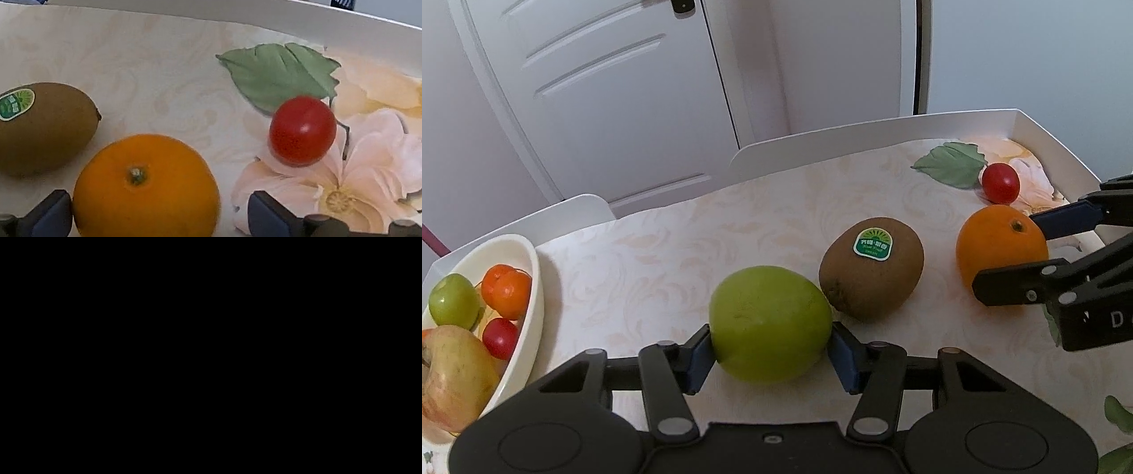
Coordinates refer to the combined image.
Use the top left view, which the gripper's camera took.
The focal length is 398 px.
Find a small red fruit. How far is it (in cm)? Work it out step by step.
Location: (302, 130)
Edge pixels: (278, 158), (326, 104)
Size in the image = √((326 - 278)² + (158 - 104)²) = 72 px
True size ≈ 3.4 cm
Depth = focal length × true size / size in the image = 398 × 3.4 / 72 = 18.8 cm
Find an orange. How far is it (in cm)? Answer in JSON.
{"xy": [147, 203], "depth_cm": 13.8}
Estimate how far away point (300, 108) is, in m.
0.176
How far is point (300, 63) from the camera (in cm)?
21.3
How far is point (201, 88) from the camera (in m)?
0.224
